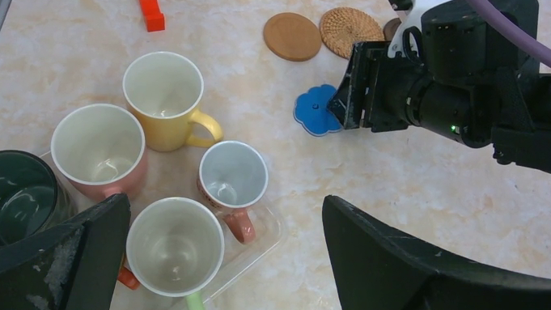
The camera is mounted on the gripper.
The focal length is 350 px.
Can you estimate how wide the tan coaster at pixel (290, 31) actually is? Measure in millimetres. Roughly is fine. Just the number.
90
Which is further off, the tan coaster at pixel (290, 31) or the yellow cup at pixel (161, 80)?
tan coaster
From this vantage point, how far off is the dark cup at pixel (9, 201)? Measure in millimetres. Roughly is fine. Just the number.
365
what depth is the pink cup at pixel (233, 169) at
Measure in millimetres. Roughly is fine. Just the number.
385
